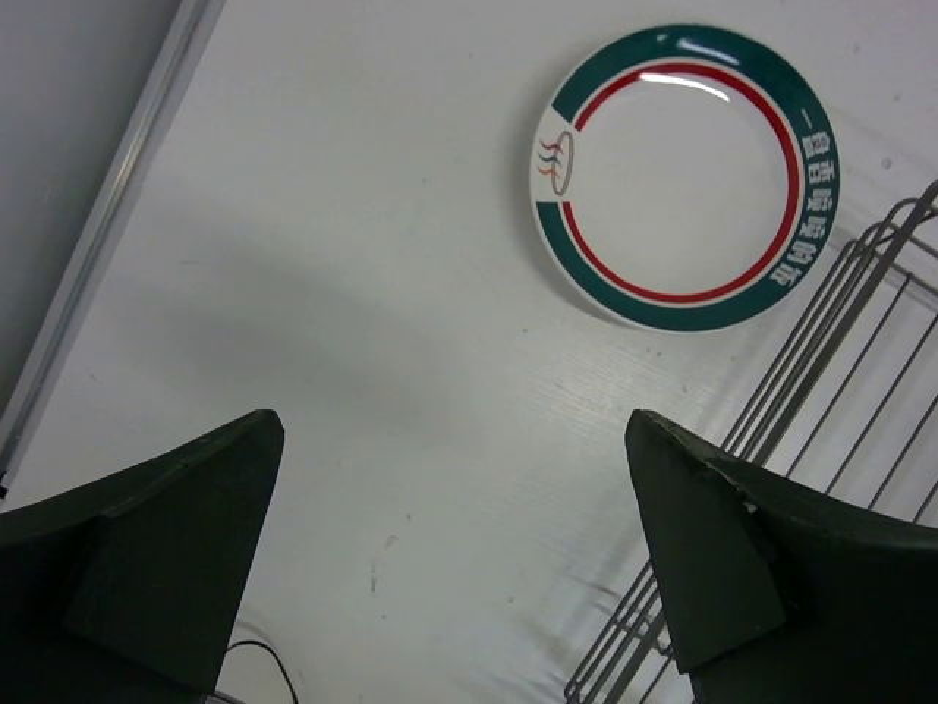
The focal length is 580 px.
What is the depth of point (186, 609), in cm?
10.1
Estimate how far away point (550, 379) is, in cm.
39.4
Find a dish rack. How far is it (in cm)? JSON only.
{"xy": [874, 294], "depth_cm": 39.2}
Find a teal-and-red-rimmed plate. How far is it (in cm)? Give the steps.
Position in the image: (685, 167)
Edges: (531, 178), (837, 178)
Size in the image = 837 − 531 = 306 px
Physical size ≈ 19.6 cm
Distance = focal length × physical size ÷ size in the image = 580 × 19.6 ÷ 306 = 37.2 cm
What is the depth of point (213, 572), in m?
0.111
